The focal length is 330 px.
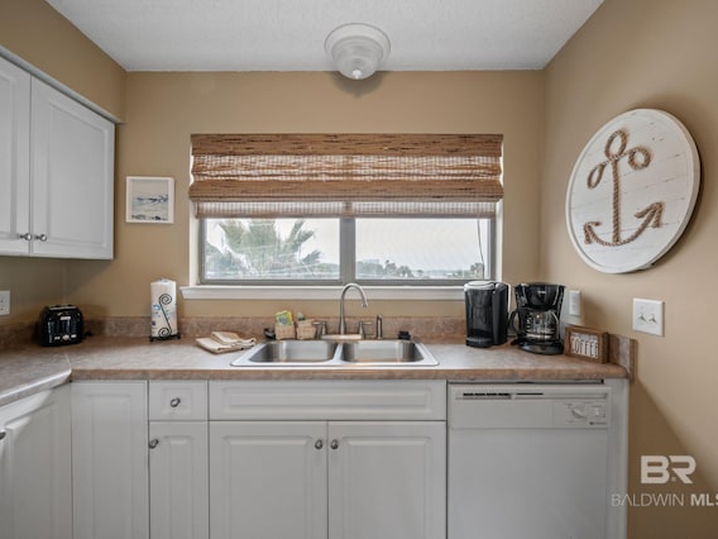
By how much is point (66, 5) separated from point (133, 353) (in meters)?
1.60

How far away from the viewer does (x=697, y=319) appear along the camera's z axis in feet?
3.39

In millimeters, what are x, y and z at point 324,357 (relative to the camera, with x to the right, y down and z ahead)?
(-194, 492, 1828)

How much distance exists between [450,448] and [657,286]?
3.23 ft

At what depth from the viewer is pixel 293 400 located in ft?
4.39

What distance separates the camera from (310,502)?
1.31 m

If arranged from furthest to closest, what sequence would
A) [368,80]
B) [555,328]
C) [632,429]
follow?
1. [368,80]
2. [555,328]
3. [632,429]

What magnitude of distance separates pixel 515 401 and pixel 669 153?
104 centimetres

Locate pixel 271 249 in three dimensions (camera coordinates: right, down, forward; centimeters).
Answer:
(-55, -12, 207)

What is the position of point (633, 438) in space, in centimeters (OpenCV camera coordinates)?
(109, 67, 128)

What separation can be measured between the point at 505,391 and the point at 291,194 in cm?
149

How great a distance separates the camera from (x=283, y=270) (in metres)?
2.06

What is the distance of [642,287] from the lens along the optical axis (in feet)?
4.04

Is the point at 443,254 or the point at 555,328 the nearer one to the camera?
the point at 555,328

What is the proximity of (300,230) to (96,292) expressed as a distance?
49.0 inches

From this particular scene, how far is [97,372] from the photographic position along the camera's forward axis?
51.8 inches

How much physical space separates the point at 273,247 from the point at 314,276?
1.03 feet

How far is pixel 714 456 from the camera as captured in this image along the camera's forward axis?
99cm

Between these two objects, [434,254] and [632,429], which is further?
[434,254]

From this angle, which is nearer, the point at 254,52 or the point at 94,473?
the point at 94,473

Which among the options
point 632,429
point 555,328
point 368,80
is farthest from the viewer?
point 368,80

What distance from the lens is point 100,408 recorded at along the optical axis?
133 cm

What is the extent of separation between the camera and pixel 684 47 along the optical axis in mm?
1075
